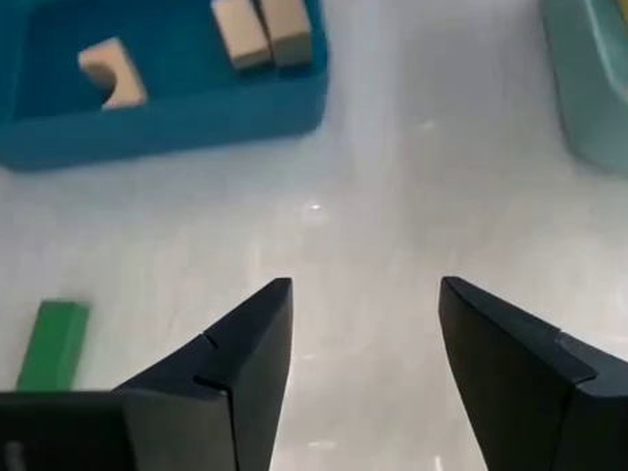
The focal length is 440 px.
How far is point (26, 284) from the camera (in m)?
0.288
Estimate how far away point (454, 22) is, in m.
0.341
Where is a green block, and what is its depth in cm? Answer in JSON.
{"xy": [50, 362], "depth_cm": 25.7}
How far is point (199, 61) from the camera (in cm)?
34.0
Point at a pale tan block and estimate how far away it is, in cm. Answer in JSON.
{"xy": [108, 66], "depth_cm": 30.4}
